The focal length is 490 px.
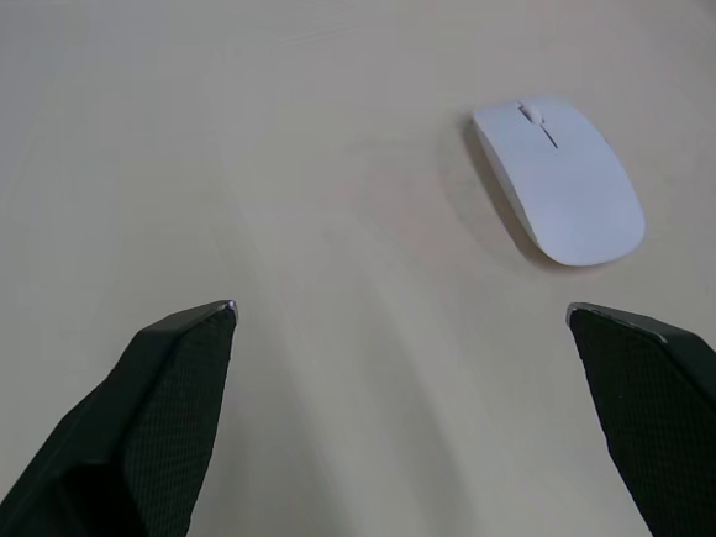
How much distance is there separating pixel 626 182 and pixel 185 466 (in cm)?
23.4

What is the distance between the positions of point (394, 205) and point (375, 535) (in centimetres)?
14.8

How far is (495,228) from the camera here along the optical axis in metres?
0.235

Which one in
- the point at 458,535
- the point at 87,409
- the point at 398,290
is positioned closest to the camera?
the point at 87,409

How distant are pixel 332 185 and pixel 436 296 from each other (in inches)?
3.28

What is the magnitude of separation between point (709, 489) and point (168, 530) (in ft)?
0.234

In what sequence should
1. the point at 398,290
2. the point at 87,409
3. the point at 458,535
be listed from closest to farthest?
the point at 87,409 < the point at 458,535 < the point at 398,290

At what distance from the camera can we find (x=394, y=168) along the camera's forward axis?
260mm

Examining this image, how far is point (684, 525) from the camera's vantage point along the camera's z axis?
0.066 metres

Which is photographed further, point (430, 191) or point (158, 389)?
point (430, 191)

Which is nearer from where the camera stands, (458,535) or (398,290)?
(458,535)

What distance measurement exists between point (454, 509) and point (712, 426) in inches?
4.70

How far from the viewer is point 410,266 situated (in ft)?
0.734

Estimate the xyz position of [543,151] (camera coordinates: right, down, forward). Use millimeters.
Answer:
(92, -58, 241)

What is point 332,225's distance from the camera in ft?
0.782

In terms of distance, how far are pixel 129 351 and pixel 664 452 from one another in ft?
0.262

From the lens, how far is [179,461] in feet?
0.228

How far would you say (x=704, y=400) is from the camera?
62 mm

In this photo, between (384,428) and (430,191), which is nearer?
(384,428)

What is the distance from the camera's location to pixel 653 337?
0.242 feet

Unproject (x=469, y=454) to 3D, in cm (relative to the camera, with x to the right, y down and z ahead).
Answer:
(4.0, 6.6, 17.2)

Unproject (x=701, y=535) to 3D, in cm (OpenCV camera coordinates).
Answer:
(4.5, 3.5, 6.3)

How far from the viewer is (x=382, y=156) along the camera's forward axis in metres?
0.265
